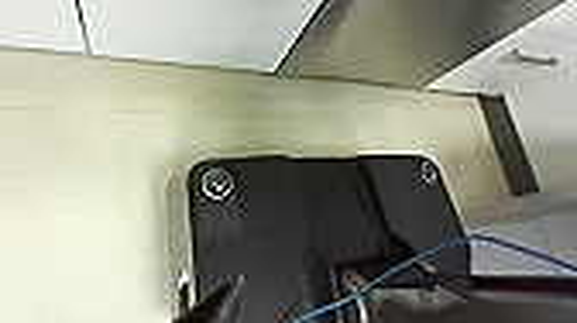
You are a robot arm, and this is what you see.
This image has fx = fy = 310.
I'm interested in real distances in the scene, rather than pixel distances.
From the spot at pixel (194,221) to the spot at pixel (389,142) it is 86.0cm.
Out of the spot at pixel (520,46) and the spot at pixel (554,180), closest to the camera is the spot at pixel (520,46).
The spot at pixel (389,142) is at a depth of 117.5cm.
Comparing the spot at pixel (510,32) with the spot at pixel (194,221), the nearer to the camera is the spot at pixel (194,221).
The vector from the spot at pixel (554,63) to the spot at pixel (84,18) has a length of 147.9cm.
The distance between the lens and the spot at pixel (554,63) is 113.4cm.
